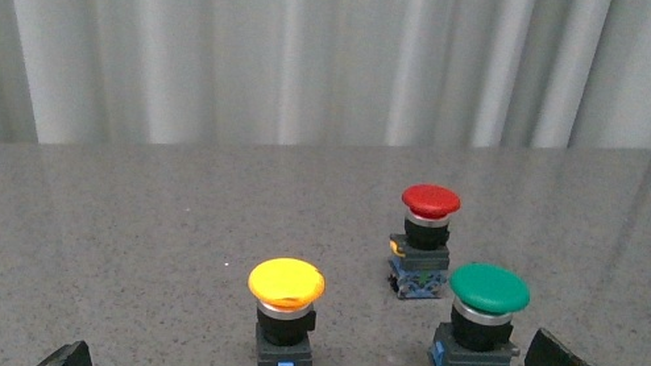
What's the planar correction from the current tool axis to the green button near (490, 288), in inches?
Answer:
right: 4.1 inches; down: 3.1 inches
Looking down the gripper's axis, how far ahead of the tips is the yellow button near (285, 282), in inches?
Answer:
5.5 inches
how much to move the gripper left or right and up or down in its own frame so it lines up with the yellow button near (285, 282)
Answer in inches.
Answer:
right: 0.3 inches; down: 3.2 inches
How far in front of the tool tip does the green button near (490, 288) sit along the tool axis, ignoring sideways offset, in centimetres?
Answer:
12.8 centimetres
